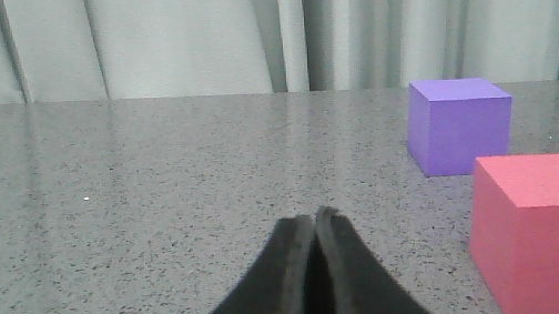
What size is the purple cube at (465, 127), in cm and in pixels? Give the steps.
Actual size ≈ 8.0 cm
Endpoints: (408, 127), (509, 127)
Apparent size = 509 − 408 = 101 px
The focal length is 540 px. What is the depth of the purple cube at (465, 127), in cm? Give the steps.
Depth = focal length × actual size / apparent size = 540 × 8.0 / 101 = 42.8 cm
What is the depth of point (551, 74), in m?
0.67
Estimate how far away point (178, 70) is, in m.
0.65
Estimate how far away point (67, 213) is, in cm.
37.4
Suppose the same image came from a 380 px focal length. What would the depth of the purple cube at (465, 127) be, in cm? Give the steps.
Depth = focal length × actual size / apparent size = 380 × 8.0 / 101 = 30.1 cm
